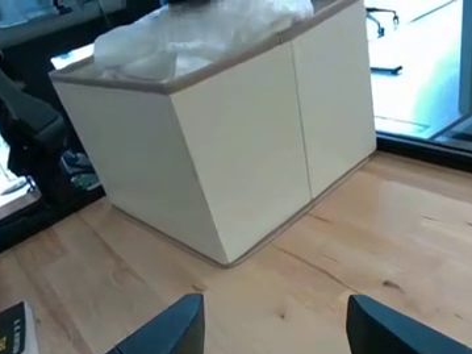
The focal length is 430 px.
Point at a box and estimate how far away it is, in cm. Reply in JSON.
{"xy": [221, 145], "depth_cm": 40.4}
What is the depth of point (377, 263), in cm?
41.9
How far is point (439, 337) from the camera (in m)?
0.079
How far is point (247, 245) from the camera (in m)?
0.475
